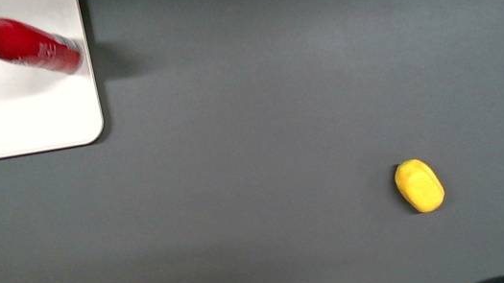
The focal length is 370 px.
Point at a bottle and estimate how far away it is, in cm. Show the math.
Pixel: (13, 41)
Edge pixels: (14, 62), (26, 25)
Size in the image = sqrt((26 - 14)^2 + (62 - 25)^2) = 39 px
True size: about 4.8 cm
Depth = focal length * true size / size in the image = 370 * 4.8 / 39 = 45.5 cm
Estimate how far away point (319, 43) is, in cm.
53.1
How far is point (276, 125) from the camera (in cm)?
54.9
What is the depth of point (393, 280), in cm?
57.2
